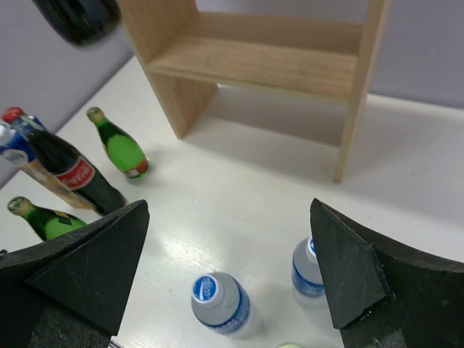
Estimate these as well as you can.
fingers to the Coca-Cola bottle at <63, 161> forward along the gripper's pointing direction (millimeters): 230
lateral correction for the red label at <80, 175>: left
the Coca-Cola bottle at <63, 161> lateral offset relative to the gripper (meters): 0.285 to the left
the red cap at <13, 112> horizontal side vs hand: left
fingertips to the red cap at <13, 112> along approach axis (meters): 0.237
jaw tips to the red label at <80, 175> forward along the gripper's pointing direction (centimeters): 23.0
